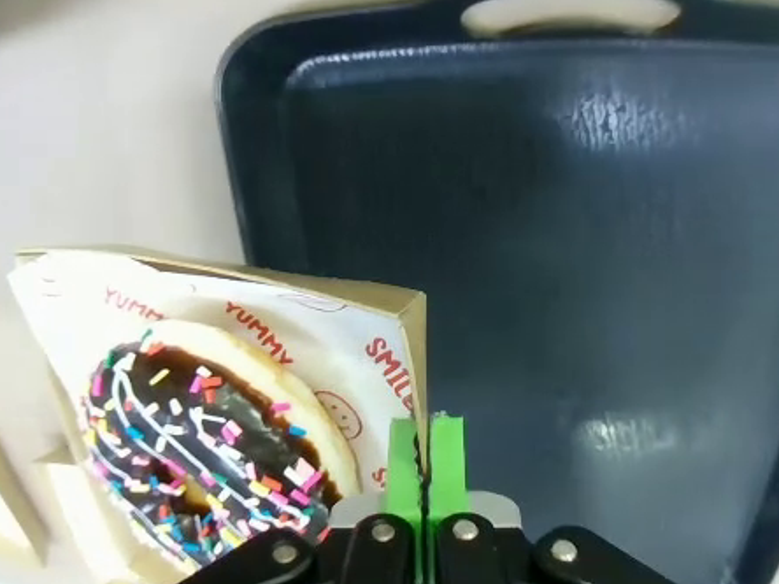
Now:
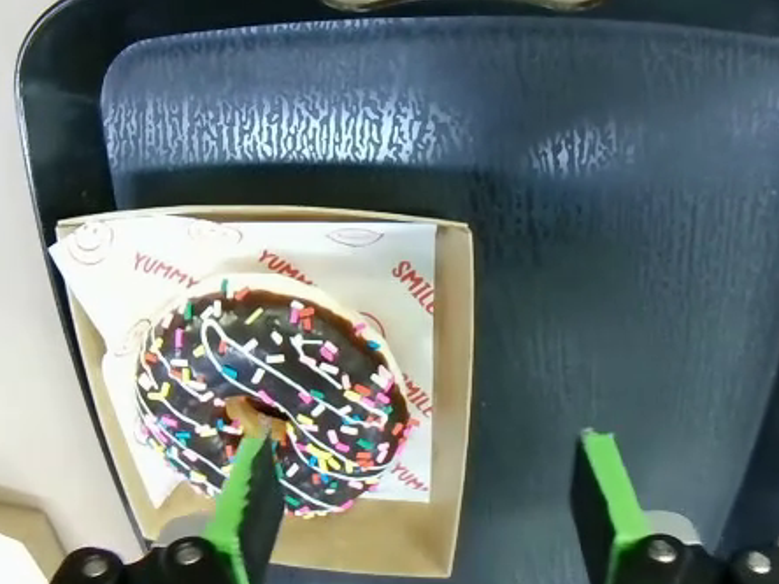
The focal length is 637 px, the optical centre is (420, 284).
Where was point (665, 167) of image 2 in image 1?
[721, 150]
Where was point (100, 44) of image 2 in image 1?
[283, 60]
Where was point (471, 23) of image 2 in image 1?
[575, 45]
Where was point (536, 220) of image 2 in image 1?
[625, 191]
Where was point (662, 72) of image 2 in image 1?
[717, 79]
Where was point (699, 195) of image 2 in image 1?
[747, 170]
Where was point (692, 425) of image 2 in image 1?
[748, 353]
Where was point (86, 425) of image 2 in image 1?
hidden
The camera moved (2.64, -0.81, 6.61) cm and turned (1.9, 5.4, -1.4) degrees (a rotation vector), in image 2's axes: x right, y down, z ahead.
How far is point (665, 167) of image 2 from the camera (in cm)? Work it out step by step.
In image 1: (721, 150)
Lens distortion: too large to triangulate
Estimated depth ≈ 19.4 cm
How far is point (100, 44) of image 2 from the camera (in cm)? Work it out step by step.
In image 1: (283, 60)
Lens distortion: too large to triangulate
Estimated depth ≈ 18.0 cm
